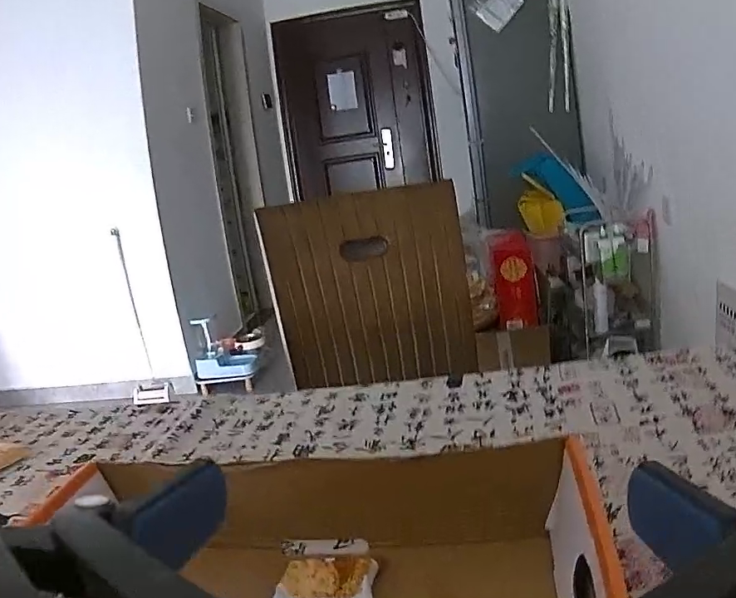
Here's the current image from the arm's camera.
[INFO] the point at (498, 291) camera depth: 1.885 m.
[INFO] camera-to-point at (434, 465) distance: 0.354 m.
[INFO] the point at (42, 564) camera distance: 0.076 m.
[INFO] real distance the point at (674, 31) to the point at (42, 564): 1.740 m.
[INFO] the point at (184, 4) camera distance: 3.065 m.
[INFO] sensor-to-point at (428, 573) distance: 0.343 m.
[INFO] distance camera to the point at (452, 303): 1.197 m.
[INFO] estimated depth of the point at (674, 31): 1.390 m.
